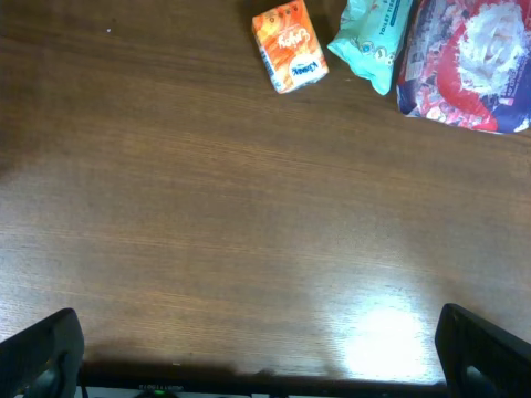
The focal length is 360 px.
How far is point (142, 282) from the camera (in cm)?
37.8
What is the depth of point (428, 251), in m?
0.425
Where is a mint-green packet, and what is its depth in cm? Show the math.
Position in the image: (367, 42)
Edges: (340, 31), (400, 48)
Size in pixels = √((400 − 340)² + (48 − 31)²) = 62 px
Actual size ≈ 6.1 cm
Distance = focal length × actual size ÷ size in pixels = 360 × 6.1 ÷ 62 = 35.4 cm
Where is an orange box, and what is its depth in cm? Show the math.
Position in the image: (281, 28)
Edges: (263, 56), (316, 37)
Size in pixels = √((316 − 263)² + (56 − 37)²) = 56 px
Actual size ≈ 5.4 cm
Distance = focal length × actual size ÷ size in pixels = 360 × 5.4 ÷ 56 = 34.7 cm
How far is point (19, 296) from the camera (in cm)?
36.0
